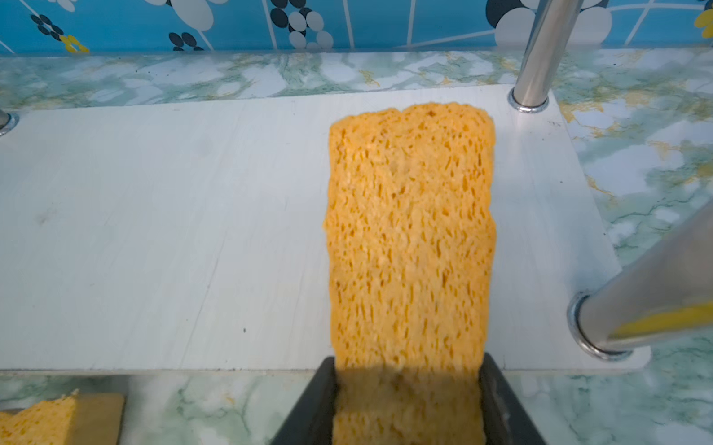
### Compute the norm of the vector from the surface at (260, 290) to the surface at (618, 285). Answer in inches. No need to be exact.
I'd say 7 inches.

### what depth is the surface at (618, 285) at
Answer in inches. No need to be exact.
Roughly 5 inches.

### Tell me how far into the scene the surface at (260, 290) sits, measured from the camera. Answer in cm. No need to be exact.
Roughly 18 centimetres from the viewpoint.

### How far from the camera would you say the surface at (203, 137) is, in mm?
The camera is 259 millimetres from the surface at (203, 137).

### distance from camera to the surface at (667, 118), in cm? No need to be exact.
About 26 centimetres from the camera.

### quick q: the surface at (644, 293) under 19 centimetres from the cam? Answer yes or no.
Yes.

